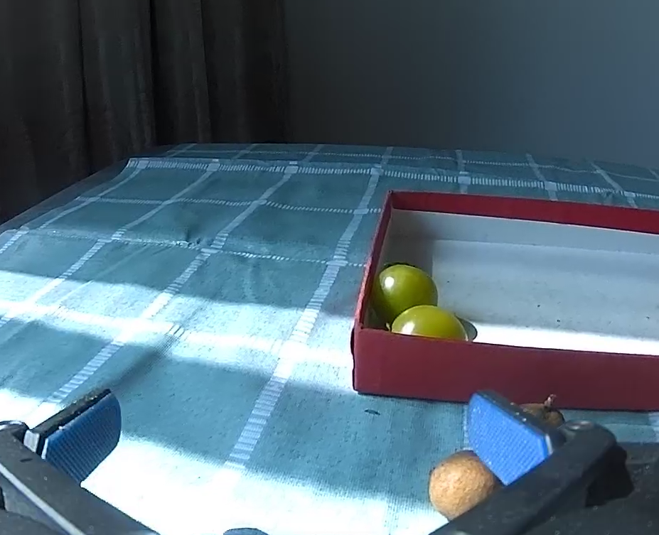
Prompt: Do you see a checked tablecloth anywhere?
Response: Yes.

Prompt: Could you figure out which of point (67, 101) and the red box seen at (558, 376) is farther away? It may not be in the frame, in which case answer "N/A".
Response: Point (67, 101).

